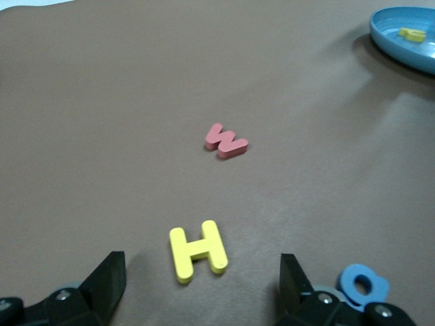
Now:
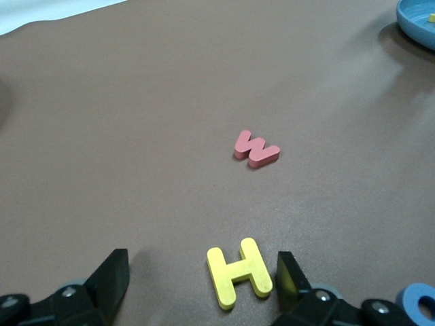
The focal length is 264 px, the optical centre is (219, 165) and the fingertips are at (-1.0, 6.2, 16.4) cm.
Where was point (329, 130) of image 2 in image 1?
[297, 128]
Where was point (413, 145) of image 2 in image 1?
[371, 146]
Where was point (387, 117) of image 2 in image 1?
[351, 120]
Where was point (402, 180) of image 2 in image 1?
[358, 175]
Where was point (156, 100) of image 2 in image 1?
[137, 91]
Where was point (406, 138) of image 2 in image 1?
[365, 139]
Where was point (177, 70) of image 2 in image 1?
[159, 64]
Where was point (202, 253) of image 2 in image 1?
[166, 232]
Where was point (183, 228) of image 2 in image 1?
[151, 210]
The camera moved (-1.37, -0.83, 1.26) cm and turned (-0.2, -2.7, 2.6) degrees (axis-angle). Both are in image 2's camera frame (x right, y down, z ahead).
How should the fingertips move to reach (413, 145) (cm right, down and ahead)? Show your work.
Match in image 1: (371, 146)
Lens distortion: small
Without the rotation = (371, 146) rotated by (0.2, 2.7, -2.6) degrees = (387, 137)
Parallax in x = 387 - 413 = -26 px
Pixels from centre = 387 - 219 = 168 px
Depth = (focal length * move right - pixels from centre * move ahead) / parallax = (264 * (-1.37) - 168 * 1.26) / (-26) = (-361.68 - 211.68) / (-26) = -573.36 / (-26) = 22.1 cm
Right of the camera ≈ 16.4 cm
Down from the camera ≈ -1.7 cm
From the fingertips = (right, down, depth) - fingertips = (16.4, -1.7, 22.1) - (-1.0, 6.2, 16.4) = (17.4, -7.9, 5.7) cm
If I closed now, would that point be between the fingertips? no
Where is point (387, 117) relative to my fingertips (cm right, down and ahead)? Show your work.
Match in image 1: (351, 120)
Lens distortion: small
Without the rotation = (351, 120) rotated by (0.2, 2.7, -2.6) degrees = (365, 112)
Parallax in x = 365 - 387 = -22 px
Pixels from centre = 365 - 219 = 146 px
Depth = (focal length * move right - pixels from centre * move ahead) / parallax = (264 * (-1.37) - 146 * 1.26) / (-22) = (-361.68 - 183.96) / (-22) = -545.64 / (-22) = 24.8 cm
Right of the camera ≈ 16.0 cm
Down from the camera ≈ -4.6 cm
From the fingertips = (right, down, depth) - fingertips = (16.0, -4.6, 24.8) - (-1.0, 6.2, 16.4) = (17.0, -10.8, 8.4) cm
If I closed now, would that point be between the fingertips? no
